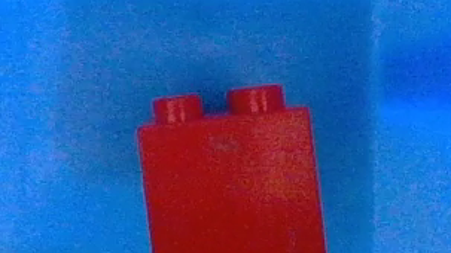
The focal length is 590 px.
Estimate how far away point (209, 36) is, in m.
0.137
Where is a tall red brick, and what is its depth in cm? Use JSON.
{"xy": [234, 215], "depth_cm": 10.7}
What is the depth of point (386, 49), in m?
0.134
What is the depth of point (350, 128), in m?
0.137
